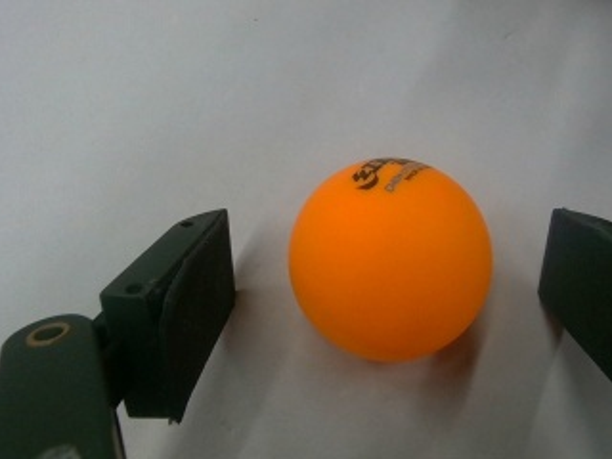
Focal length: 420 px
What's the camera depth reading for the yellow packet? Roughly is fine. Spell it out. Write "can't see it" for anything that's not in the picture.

can't see it

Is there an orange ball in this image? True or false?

true

